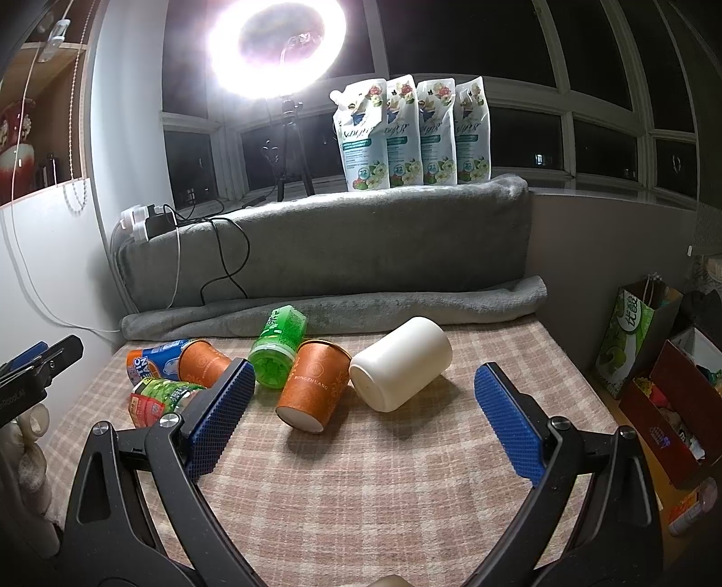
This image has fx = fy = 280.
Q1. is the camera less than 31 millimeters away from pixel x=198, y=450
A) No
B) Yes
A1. A

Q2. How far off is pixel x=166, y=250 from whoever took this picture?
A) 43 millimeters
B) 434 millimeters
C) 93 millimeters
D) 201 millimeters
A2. B

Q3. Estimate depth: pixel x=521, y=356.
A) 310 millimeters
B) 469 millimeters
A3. A

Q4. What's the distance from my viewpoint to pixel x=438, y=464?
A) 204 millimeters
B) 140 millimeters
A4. A

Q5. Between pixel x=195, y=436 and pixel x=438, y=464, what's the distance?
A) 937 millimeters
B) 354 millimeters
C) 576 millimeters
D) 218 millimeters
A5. D

